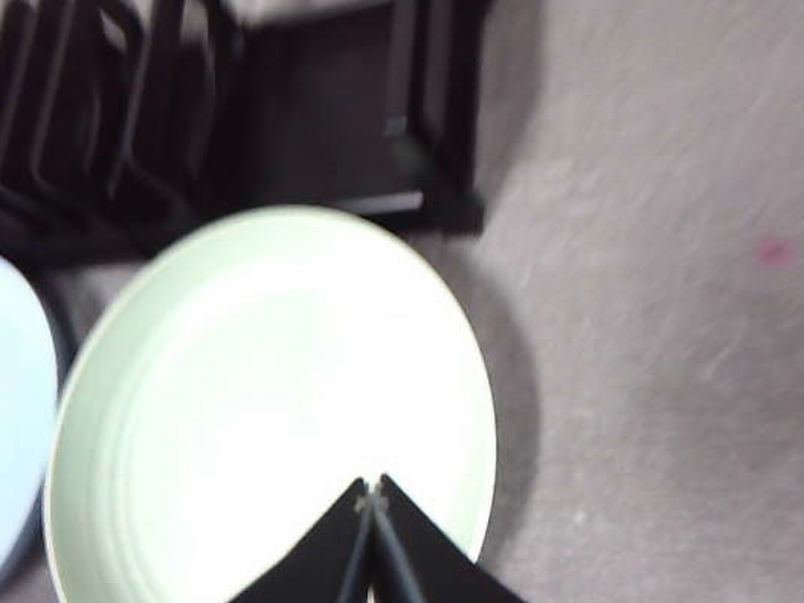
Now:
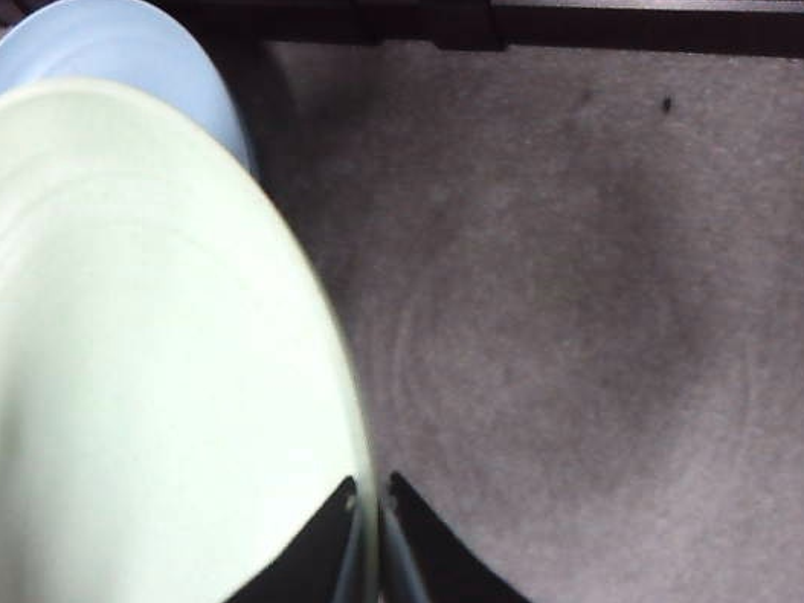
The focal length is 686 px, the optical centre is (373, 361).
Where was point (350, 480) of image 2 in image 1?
on the gripper
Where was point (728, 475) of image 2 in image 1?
hidden
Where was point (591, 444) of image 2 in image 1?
hidden
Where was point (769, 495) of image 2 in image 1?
hidden
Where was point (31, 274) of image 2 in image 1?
out of view
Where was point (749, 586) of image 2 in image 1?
out of view
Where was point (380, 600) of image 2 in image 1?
on the gripper
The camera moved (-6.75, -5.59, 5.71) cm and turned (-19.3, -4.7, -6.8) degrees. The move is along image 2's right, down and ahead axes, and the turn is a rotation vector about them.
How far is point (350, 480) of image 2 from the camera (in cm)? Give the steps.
Match in image 1: it moves with the camera, so can't triangulate
Depth: about 12.7 cm
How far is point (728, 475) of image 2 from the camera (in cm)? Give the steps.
Match in image 1: hidden, so can't triangulate
Depth: about 19.9 cm
